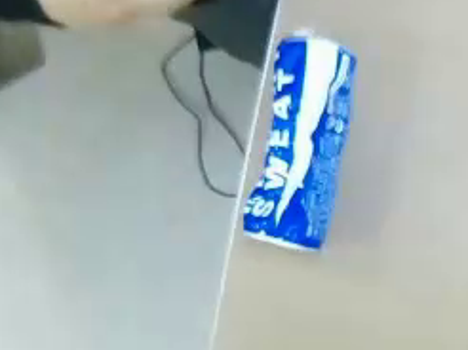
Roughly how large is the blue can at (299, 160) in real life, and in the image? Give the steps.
Real size ≈ 12.5 cm
Endpoints: (282, 244), (324, 39)
Size in the image = √((324 - 282)² + (244 - 39)²) = 209 px
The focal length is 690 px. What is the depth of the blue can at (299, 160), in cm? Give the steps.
Depth = focal length × real size / size in the image = 690 × 12.5 / 209 = 41.3 cm
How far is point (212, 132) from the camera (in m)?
1.384
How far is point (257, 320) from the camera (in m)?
0.455
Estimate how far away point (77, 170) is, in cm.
143.0
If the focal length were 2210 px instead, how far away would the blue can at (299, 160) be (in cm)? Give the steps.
Depth = focal length × real size / size in the image = 2210 × 12.5 / 209 = 132.2 cm
